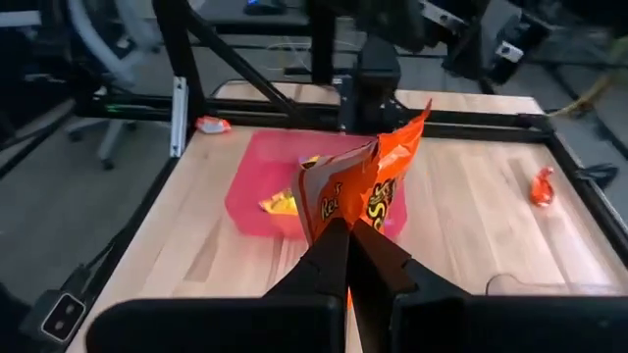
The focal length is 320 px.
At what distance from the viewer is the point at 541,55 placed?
9.178ft

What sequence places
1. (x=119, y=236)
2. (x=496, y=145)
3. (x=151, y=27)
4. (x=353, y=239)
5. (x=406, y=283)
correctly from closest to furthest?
(x=406, y=283) → (x=353, y=239) → (x=119, y=236) → (x=496, y=145) → (x=151, y=27)

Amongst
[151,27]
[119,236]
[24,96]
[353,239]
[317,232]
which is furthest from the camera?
[24,96]

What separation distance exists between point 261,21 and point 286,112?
0.46 meters

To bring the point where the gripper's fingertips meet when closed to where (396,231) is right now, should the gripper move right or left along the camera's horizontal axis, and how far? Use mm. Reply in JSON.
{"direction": "right", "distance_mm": 95}

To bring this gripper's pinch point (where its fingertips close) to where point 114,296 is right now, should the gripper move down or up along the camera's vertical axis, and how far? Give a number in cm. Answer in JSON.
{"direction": "down", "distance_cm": 13.8}

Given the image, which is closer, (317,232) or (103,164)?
(317,232)

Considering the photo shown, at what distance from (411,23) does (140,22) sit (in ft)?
5.95

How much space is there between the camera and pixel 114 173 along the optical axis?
1738 millimetres

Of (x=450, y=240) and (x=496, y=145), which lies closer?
(x=450, y=240)

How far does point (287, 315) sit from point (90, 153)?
225.5 centimetres

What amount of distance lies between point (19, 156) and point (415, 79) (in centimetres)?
265.3

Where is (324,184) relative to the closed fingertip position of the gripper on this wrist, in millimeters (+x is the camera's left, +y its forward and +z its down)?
(9, 10, -15)

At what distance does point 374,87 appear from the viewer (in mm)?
580

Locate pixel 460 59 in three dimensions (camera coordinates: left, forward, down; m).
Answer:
(-0.102, 0.231, -0.086)

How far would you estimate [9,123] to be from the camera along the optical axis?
1.85 meters

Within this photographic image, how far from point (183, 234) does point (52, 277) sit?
1.26 meters

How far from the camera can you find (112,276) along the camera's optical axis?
431 millimetres

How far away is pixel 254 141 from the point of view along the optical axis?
1.800ft

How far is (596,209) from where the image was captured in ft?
1.69

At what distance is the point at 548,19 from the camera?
243mm

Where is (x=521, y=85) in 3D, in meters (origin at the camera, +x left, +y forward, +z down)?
(-1.574, 2.472, -0.710)

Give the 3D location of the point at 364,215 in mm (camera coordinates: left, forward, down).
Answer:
(-15, 110, 13)

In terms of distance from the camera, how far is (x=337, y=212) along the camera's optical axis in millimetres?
113

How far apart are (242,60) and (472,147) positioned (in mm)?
478

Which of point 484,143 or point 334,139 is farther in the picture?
point 484,143

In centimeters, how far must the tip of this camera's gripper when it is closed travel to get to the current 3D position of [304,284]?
4.9
